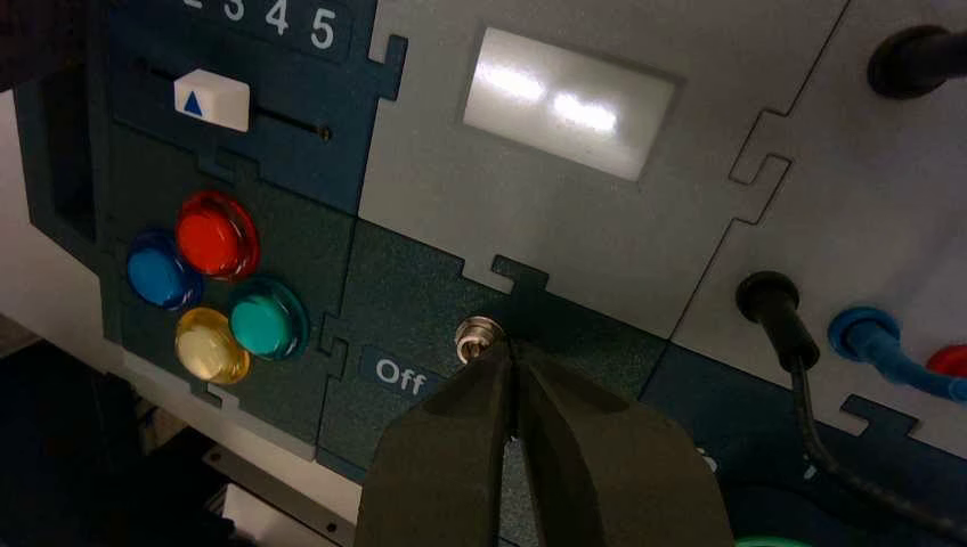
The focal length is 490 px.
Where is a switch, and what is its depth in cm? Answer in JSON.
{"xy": [477, 335], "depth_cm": 14.7}
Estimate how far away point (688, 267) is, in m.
0.12
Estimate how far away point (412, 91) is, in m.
0.13
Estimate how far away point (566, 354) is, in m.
0.14
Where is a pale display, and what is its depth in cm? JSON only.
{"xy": [567, 100], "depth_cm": 12.1}
